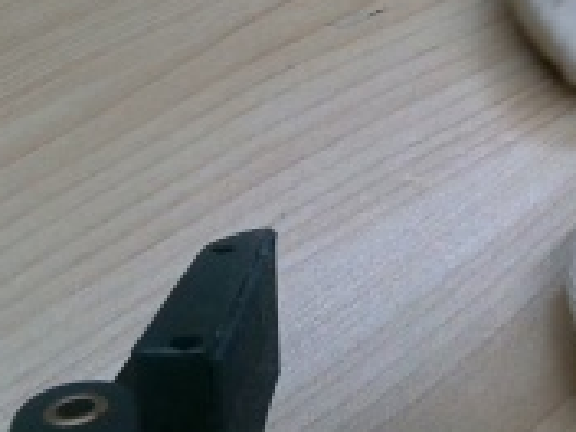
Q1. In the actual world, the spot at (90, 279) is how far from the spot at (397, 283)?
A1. ~2.7 inches

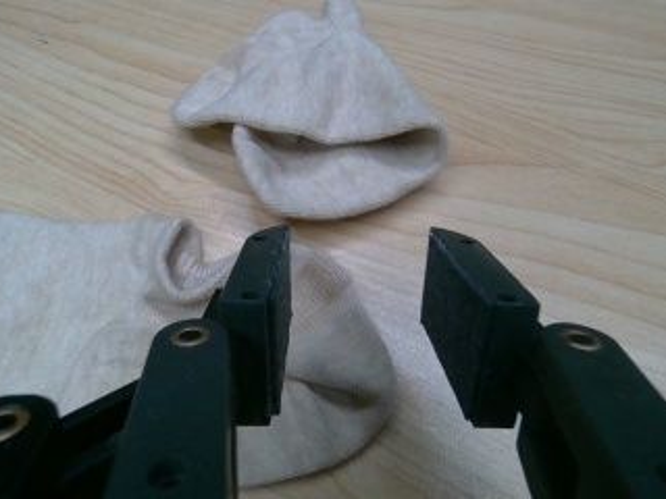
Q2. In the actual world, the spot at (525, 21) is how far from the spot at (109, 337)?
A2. ~9.1 inches

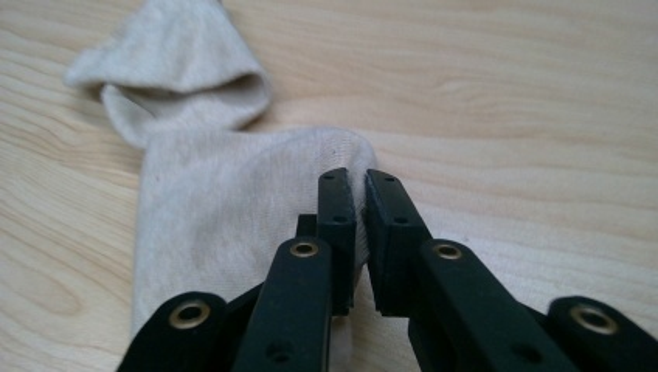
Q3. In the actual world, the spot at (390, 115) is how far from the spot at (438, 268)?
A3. ~4.3 inches

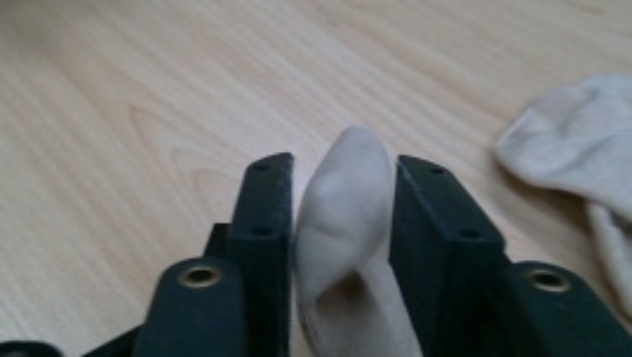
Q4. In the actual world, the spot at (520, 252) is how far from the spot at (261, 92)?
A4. ~4.8 inches

